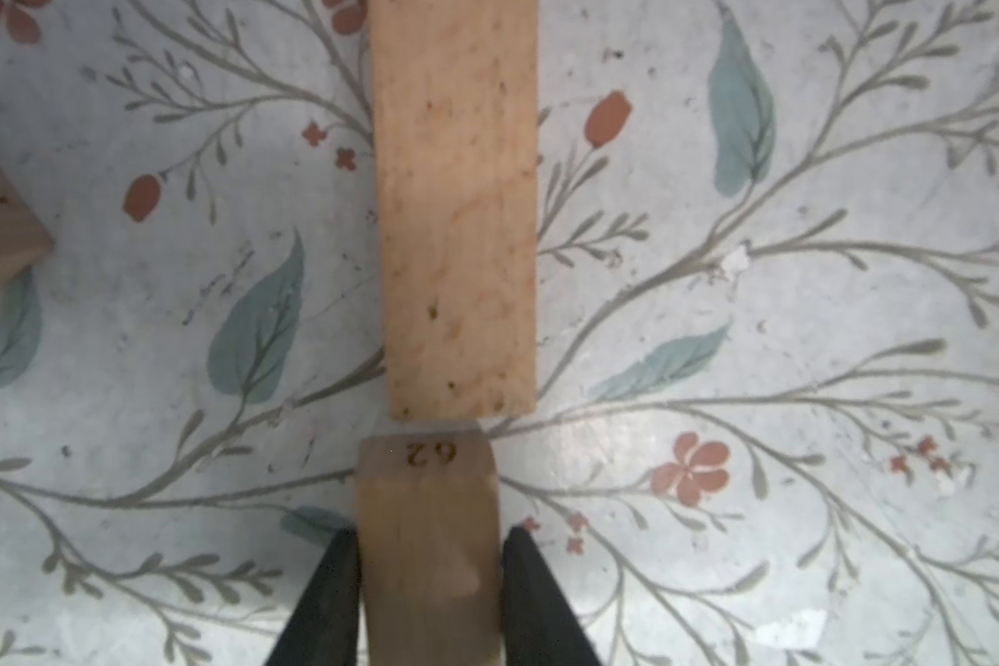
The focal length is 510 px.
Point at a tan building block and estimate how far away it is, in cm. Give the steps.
Position in the image: (429, 585)
Edge pixels: (362, 582), (501, 575)
Apparent size = √((501 − 362)² + (582 − 575)²) = 139 px
Real size ≈ 2.2 cm
Depth = focal length × real size ÷ apparent size = 510 × 2.2 ÷ 139 = 8.1 cm
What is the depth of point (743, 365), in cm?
9.7
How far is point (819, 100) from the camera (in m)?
0.089
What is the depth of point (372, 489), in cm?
8.2
